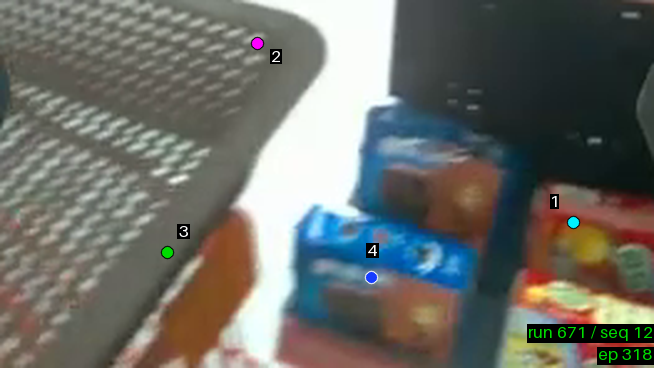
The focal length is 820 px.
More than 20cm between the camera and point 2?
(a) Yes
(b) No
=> (a)
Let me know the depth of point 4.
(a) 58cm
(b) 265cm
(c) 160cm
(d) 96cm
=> (a)
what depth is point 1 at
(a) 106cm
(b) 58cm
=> (b)
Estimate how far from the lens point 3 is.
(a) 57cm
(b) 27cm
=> (b)
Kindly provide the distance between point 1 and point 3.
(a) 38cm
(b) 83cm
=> (a)
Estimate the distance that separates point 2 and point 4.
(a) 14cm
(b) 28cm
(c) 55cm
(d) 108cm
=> (b)
